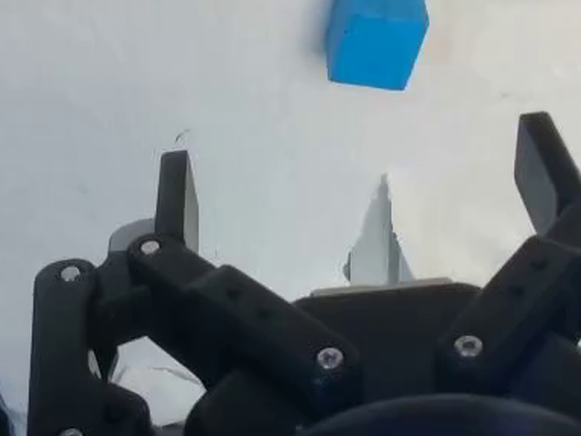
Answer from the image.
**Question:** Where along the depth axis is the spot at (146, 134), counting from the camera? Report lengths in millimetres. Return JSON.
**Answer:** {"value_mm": 667}

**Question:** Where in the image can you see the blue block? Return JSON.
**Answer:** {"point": [375, 28]}

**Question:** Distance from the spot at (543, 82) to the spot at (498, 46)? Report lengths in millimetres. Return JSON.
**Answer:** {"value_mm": 47}

